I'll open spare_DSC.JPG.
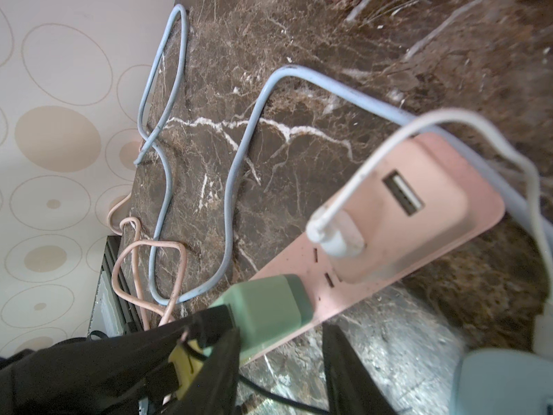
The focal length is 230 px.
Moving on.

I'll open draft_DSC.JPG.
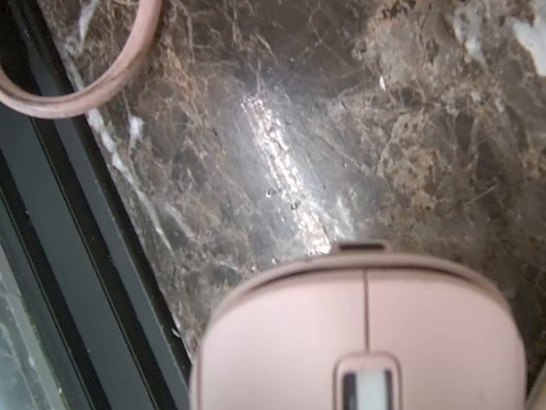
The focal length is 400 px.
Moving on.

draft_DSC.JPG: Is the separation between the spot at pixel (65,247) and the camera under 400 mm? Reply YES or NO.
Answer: YES
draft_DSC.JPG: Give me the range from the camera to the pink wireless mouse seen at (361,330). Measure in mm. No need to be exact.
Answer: Approximately 65 mm
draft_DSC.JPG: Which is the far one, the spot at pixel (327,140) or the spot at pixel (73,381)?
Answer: The spot at pixel (73,381)
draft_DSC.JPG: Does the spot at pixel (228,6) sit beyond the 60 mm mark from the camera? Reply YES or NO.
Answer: YES
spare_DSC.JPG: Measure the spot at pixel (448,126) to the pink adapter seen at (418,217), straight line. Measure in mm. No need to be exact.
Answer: Approximately 84 mm
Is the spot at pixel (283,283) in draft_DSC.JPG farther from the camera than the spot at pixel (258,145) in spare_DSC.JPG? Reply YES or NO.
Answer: NO
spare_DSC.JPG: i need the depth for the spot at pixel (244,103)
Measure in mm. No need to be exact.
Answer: Approximately 226 mm
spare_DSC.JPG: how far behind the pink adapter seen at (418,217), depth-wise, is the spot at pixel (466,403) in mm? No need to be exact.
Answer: Approximately 28 mm
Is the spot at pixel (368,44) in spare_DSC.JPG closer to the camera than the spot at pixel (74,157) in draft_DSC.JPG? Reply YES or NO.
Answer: YES
